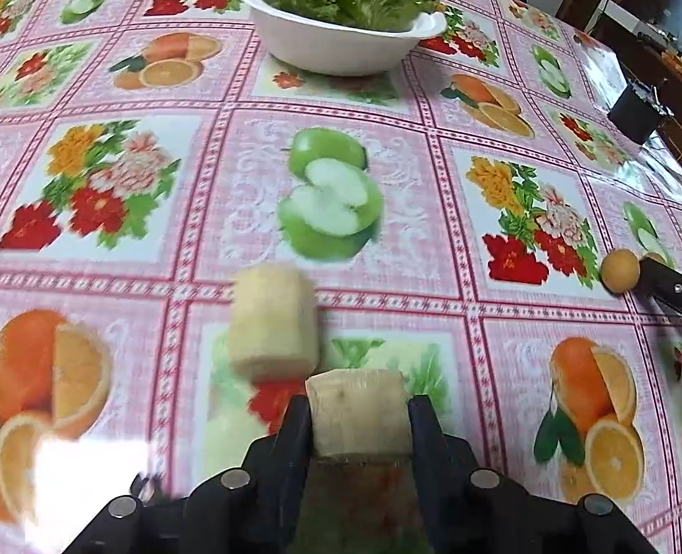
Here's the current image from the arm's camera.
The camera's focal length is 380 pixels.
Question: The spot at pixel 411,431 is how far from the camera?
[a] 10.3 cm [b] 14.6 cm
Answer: a

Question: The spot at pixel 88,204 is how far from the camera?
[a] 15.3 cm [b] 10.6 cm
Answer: a

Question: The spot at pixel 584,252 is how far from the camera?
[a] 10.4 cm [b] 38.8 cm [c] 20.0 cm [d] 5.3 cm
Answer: c

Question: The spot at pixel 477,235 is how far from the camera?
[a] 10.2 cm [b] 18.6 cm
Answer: b

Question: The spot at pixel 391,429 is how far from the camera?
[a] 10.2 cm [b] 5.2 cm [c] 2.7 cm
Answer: a

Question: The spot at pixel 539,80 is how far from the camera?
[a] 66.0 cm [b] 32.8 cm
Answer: b

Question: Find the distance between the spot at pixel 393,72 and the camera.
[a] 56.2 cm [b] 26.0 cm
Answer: b

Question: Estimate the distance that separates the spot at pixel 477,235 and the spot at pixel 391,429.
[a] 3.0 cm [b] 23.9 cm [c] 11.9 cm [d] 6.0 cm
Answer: c

